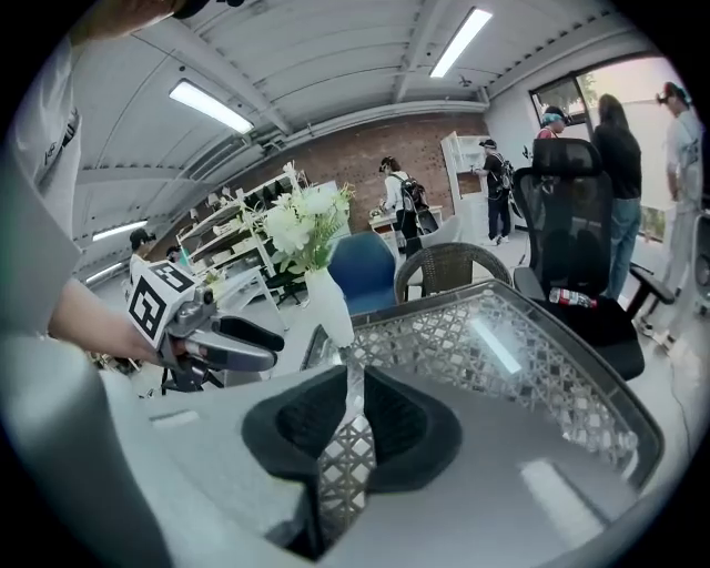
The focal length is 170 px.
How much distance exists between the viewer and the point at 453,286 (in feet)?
2.838

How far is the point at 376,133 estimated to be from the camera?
2470 mm

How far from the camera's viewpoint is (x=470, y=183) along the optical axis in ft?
8.761

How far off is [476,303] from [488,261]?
17.57 inches

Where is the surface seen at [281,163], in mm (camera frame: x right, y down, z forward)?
(-1470, -2258, 2642)

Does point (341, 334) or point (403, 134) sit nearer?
point (341, 334)

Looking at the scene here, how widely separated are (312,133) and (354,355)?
10.996ft

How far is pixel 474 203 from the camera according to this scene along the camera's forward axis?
2313 mm

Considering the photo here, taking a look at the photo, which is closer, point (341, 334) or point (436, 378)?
point (436, 378)

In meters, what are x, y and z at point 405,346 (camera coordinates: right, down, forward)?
(0.112, 0.154, 0.369)

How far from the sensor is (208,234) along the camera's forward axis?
305.1 centimetres

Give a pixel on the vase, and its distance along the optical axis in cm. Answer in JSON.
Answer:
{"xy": [330, 305], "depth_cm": 35.2}

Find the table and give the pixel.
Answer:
(521, 356)

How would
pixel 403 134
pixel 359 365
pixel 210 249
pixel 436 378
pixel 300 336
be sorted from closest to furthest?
pixel 436 378, pixel 359 365, pixel 300 336, pixel 403 134, pixel 210 249

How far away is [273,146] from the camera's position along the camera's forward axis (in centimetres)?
239.7

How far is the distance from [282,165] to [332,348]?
11.654ft

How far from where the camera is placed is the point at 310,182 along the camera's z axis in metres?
2.830

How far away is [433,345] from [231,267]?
3.557 m

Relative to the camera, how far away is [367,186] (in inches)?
113.70
